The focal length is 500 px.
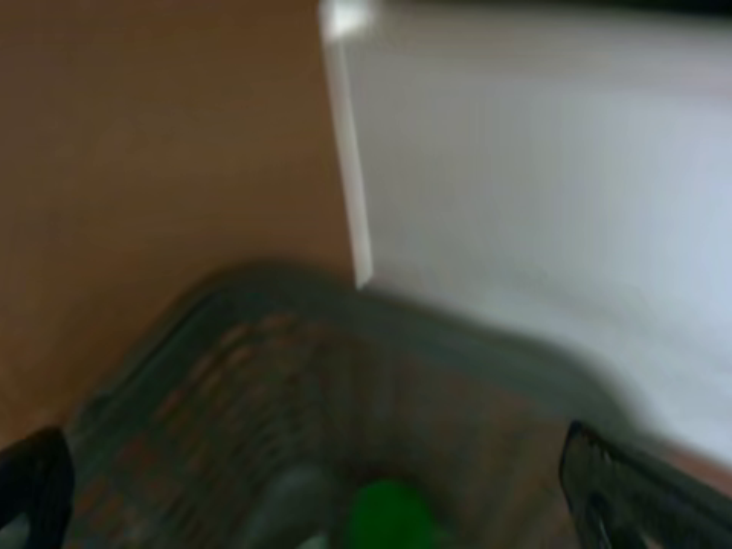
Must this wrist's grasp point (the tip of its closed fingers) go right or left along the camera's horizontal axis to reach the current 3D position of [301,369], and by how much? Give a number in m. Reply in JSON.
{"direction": "left", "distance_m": 0.048}

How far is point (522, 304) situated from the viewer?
23.29 inches

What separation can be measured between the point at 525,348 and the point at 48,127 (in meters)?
0.359

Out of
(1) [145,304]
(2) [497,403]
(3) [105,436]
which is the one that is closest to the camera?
(3) [105,436]

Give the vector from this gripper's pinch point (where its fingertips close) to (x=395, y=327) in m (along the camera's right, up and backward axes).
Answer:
(0.030, -0.003, -0.253)

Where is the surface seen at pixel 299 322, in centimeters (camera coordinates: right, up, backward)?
(-5.5, -4.0, -40.5)

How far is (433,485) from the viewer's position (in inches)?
17.21

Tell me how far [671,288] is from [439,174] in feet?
0.806

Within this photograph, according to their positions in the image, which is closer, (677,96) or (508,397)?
(508,397)

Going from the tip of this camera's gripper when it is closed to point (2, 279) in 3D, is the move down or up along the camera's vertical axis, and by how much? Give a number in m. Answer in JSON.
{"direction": "up", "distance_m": 0.030}

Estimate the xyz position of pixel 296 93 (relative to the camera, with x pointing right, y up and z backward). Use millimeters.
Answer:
(-75, 193, -523)

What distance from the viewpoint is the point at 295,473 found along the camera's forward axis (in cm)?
50.4

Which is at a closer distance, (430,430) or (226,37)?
(430,430)

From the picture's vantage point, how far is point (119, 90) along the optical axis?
37.0 cm

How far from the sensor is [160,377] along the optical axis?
0.333 metres

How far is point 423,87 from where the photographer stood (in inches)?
19.92

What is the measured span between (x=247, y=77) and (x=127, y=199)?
0.549 feet

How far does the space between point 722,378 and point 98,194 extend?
58.7cm

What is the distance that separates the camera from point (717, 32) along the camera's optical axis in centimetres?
36.7

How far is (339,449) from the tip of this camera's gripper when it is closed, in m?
0.416

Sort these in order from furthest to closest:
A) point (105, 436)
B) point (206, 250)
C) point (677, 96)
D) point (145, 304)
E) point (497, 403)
1. point (206, 250)
2. point (145, 304)
3. point (677, 96)
4. point (497, 403)
5. point (105, 436)

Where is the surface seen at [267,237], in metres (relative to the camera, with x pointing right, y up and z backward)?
(-0.110, 0.042, -0.546)

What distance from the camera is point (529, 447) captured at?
13.39 inches

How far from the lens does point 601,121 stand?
0.430 m

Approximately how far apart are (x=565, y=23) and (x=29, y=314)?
477mm

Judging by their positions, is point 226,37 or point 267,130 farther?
point 267,130

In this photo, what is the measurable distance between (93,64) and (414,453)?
0.400 m
